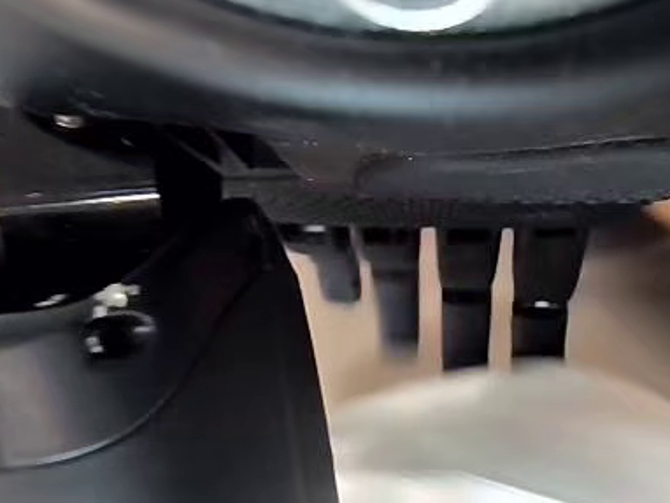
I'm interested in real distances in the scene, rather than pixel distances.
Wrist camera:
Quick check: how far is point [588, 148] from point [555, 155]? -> 0.4 cm
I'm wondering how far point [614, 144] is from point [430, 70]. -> 2.7 cm
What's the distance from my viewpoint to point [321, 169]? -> 7.0 cm
